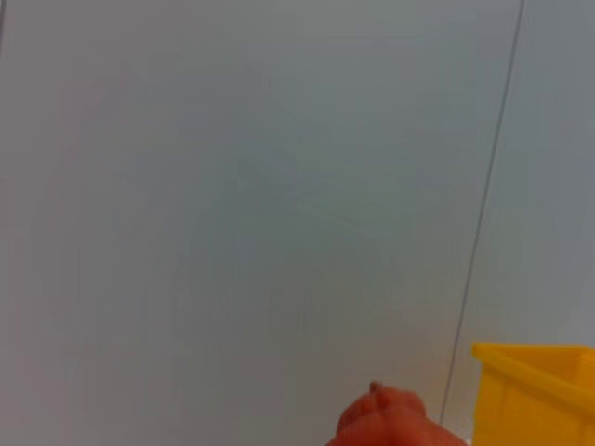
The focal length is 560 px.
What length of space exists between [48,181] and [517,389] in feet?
1.113

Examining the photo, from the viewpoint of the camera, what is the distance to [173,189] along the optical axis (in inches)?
13.70

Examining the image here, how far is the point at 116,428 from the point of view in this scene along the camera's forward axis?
35.3 cm

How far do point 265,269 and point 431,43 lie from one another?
0.226 m

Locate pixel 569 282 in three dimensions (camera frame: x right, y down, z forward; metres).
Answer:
(0.306, 0.062, 0.629)

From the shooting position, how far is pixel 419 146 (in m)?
0.463

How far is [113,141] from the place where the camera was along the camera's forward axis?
32.3cm

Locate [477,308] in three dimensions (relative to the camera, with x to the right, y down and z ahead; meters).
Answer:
(0.176, 0.078, 0.541)

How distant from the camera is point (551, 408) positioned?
38.4 cm

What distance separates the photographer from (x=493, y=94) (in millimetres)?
506

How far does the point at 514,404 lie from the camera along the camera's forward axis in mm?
409

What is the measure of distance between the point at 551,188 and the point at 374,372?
0.897 feet

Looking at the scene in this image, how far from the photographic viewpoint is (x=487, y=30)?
1.608 feet

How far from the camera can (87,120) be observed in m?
0.313

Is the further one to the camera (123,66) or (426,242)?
(426,242)

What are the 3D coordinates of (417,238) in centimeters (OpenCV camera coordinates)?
(10.7, 1.1, 47.9)

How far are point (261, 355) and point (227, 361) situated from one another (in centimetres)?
2.8

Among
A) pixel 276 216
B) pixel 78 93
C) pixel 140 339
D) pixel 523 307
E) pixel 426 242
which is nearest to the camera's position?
pixel 78 93

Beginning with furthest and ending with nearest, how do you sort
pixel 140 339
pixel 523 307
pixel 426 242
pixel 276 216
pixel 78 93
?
pixel 523 307
pixel 426 242
pixel 276 216
pixel 140 339
pixel 78 93

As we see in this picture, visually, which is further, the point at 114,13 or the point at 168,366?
the point at 168,366

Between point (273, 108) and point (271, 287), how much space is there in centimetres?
12.5

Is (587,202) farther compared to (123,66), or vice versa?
(587,202)

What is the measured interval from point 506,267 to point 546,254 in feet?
0.218
